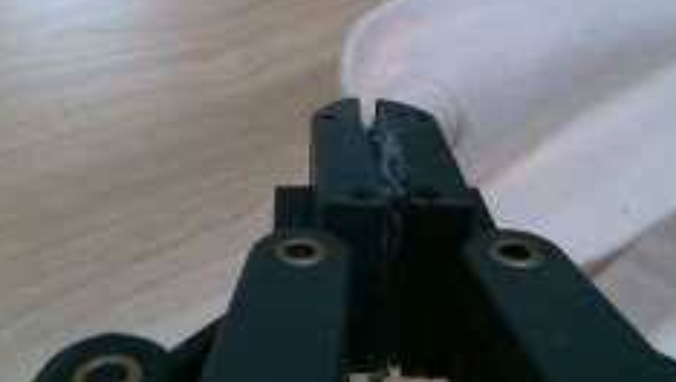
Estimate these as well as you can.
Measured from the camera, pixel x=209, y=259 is 0.178 metres away.
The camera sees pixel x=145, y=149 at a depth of 0.195 metres.
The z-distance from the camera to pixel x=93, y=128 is 0.195 metres.
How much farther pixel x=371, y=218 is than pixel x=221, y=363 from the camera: 0.022 metres.
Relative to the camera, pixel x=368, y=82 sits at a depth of 0.128 metres.
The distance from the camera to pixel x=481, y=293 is 0.071 metres.
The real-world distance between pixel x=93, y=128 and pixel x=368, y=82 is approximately 0.108 metres.
